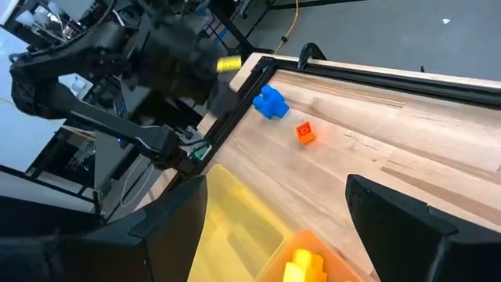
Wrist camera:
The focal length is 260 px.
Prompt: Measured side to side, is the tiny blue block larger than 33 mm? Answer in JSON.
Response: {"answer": true}

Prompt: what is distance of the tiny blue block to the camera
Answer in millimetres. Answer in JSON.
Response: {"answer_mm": 586}

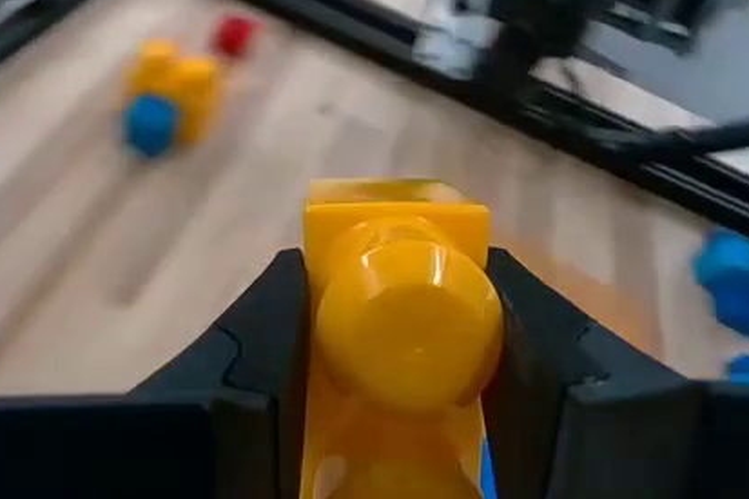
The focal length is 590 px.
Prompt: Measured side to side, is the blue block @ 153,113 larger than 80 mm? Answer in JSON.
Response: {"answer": false}

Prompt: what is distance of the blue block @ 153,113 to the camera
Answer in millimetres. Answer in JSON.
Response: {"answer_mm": 403}

